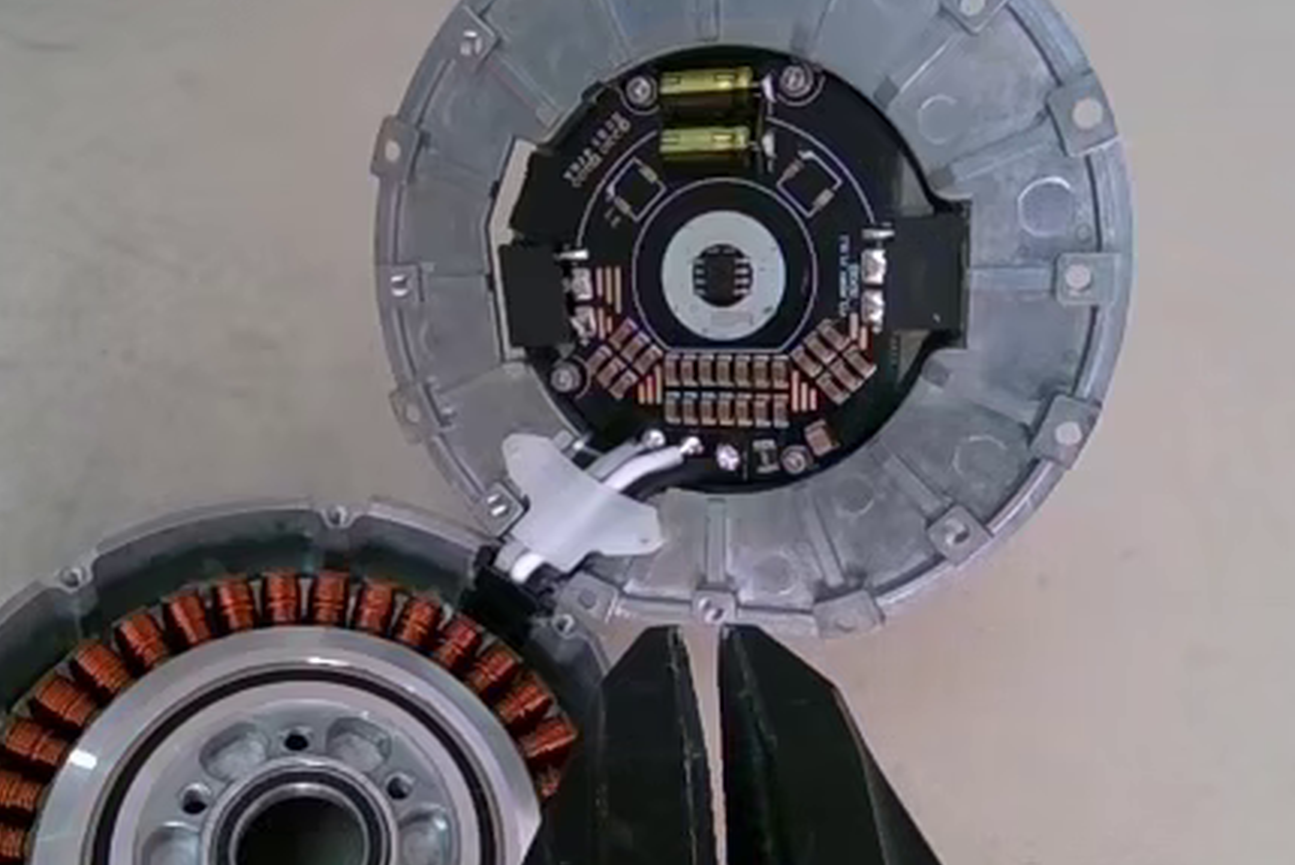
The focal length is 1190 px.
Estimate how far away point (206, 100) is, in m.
0.226
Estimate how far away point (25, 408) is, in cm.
17.8
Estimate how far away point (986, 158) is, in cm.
12.1
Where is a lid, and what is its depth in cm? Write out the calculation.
Location: (754, 206)
Edges: (381, 304), (1132, 211)
Size in pixels = √((1132 − 381)² + (304 − 211)²) = 757 px
True size ≈ 8.5 cm
Distance = focal length × true size ÷ size in pixels = 1190 × 8.5 ÷ 757 = 13.4 cm
